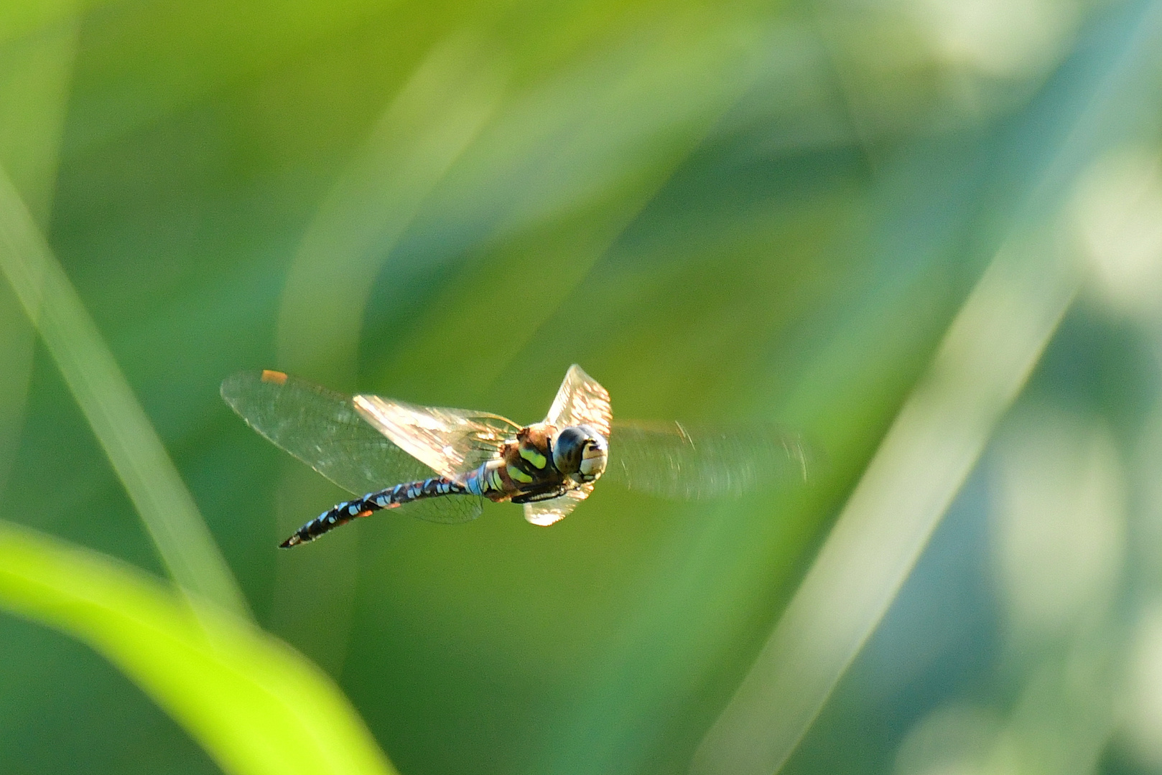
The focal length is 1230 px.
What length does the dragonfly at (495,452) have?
About 80 mm.
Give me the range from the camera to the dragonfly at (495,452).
Estimated at 178 mm.
